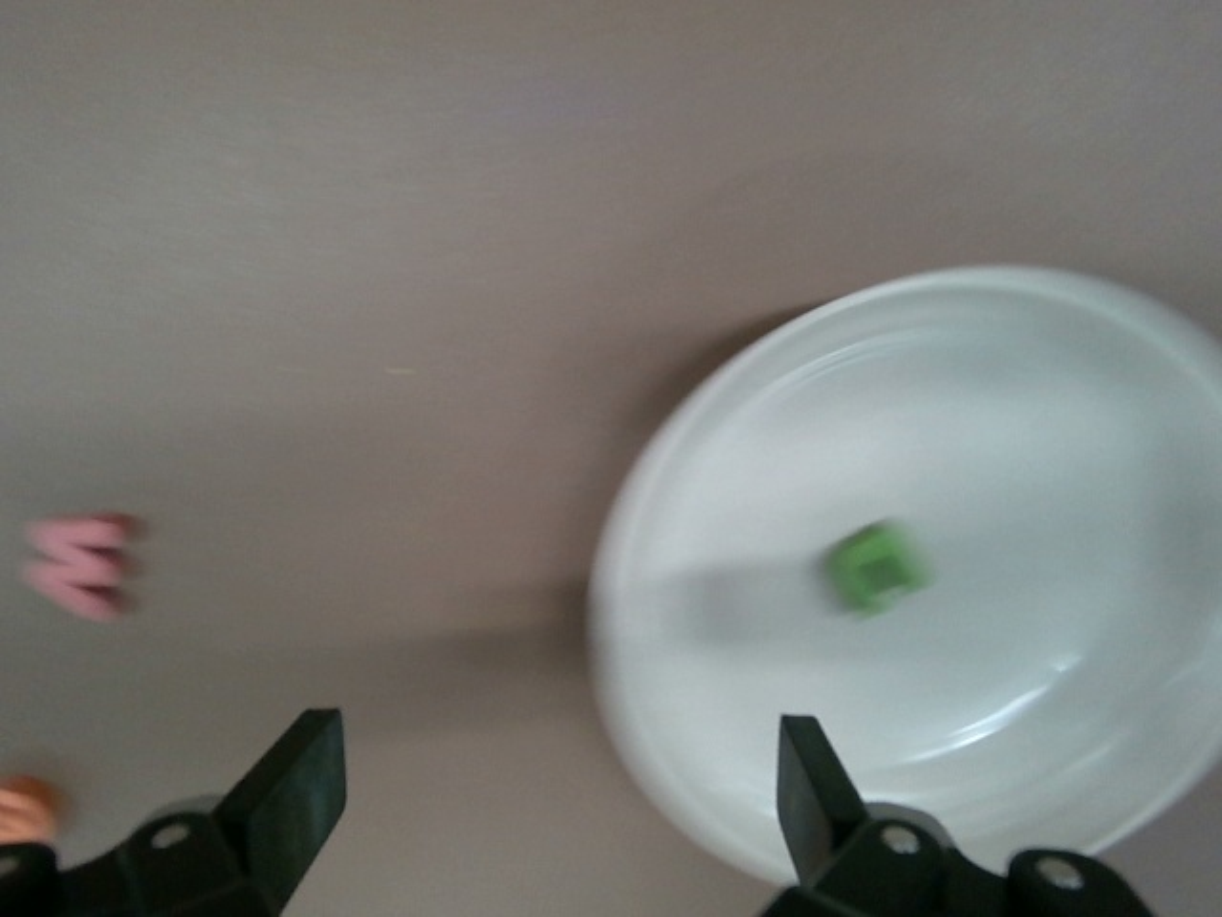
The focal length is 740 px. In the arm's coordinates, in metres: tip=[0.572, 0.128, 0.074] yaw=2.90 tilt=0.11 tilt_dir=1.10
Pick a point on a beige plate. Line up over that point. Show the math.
Beige plate: pixel (993, 459)
Spot straight below the gripper: (586, 590)
Offset right in the image ~ 0.124 m
Offset up in the image ~ 0.044 m
Image right, in the arm's axes = (cos(yaw), sin(yaw)) = (cos(2.90), sin(2.90)) = (-0.971, 0.239)
Image up, in the arm's axes = (-sin(yaw), cos(yaw)) = (-0.239, -0.971)
Move = offset right * image right + offset up * image up = 0.124 * (-0.971, 0.239) + 0.044 * (-0.239, -0.971) = (-0.131, -0.013) m
New position = tip + move = (0.572, 0.128) + (-0.131, -0.013) = (0.441, 0.115) m
Length of the move = sqrt((-0.131)**2 + (-0.013)**2) = 0.132 m
Lined up to begin with (within 0.02 m)? 0.132 >= 0.02, so no
